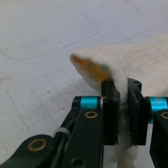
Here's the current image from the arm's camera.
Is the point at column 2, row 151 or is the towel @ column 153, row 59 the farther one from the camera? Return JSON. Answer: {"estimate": "towel @ column 153, row 59"}
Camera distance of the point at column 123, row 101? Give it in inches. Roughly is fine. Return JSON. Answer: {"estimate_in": 4}
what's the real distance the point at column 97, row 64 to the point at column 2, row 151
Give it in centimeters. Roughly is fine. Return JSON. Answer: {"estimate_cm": 10}
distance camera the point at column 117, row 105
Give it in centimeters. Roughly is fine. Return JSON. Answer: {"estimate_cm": 8}
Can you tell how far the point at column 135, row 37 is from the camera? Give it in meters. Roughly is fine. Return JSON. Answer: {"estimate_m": 0.24}
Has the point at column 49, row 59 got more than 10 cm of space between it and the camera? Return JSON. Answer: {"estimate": true}
